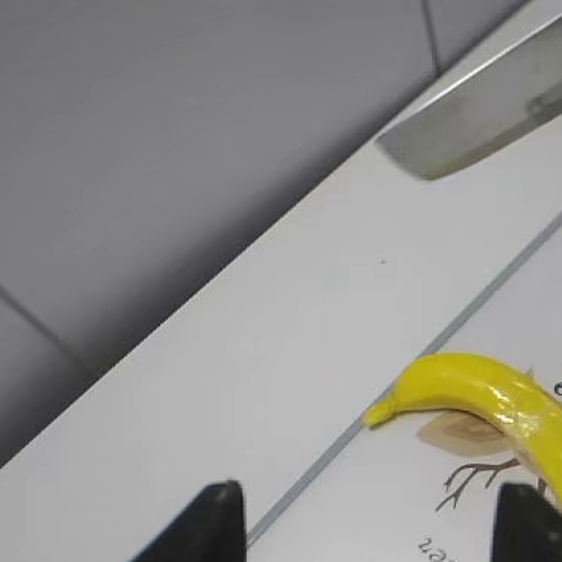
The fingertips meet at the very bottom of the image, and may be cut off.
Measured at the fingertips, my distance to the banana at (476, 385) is 339 millimetres.
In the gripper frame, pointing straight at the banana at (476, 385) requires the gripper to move down.
